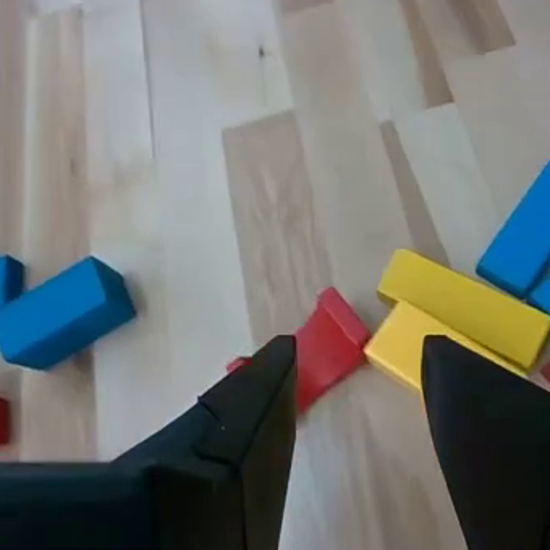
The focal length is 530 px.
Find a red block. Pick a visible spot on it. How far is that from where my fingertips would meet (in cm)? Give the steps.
Where the fingertips would meet: pixel (357, 365), depth ≈ 11.0 cm
Red block: pixel (329, 348), depth ≈ 23.9 cm
Ahead = object depth - fingertip depth = 23.9 - 11.0 = 12.9 cm
Right of the fingertips ≈ -0.1 cm
Down from the fingertips ≈ 1.5 cm
Total distance = sqrt(ahead^2 + right^2 + down^2) = sqrt(12.9^2 + (-0.1)^2 + 1.5^2) = 13.0 cm
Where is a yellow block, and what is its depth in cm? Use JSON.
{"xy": [463, 306], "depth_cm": 23.2}
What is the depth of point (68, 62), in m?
0.356
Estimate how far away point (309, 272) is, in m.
0.269
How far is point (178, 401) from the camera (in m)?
0.259
